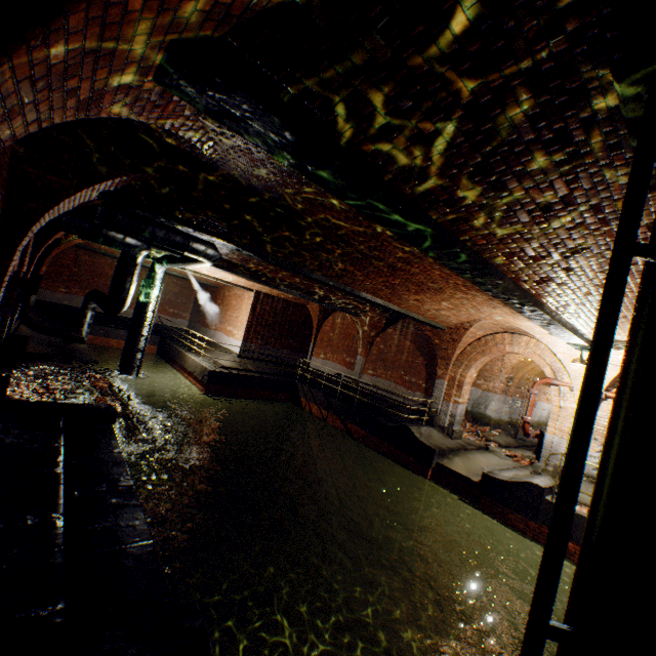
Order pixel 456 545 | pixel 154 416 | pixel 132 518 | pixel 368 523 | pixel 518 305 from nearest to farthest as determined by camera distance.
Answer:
pixel 132 518 < pixel 518 305 < pixel 456 545 < pixel 368 523 < pixel 154 416

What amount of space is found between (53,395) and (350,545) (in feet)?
36.4

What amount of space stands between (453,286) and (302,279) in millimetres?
6342

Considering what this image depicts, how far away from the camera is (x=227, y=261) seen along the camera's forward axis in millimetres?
11930

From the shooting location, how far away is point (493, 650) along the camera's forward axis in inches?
355

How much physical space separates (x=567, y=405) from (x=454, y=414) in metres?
4.06

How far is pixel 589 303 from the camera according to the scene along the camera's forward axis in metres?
6.06

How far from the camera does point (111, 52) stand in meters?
1.87

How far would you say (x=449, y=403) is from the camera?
45.4 feet

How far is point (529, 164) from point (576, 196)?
2.47 feet

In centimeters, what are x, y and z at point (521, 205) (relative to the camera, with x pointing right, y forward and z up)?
(202, 343, 128)

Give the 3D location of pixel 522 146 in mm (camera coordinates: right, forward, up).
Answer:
(1576, 2662, 1477)

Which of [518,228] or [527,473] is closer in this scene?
[518,228]

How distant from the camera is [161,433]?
58.8 ft

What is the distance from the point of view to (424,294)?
9.76 meters

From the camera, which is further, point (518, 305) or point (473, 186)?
point (518, 305)

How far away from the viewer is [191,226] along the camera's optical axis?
22.5 ft

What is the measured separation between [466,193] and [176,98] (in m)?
2.82

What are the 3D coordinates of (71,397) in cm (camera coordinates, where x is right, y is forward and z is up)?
(-681, 870, -183)

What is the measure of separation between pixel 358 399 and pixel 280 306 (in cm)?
733

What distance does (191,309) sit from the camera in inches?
1034

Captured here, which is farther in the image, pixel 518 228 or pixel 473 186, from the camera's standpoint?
pixel 518 228

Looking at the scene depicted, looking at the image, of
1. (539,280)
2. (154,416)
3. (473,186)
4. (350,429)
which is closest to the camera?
(473,186)
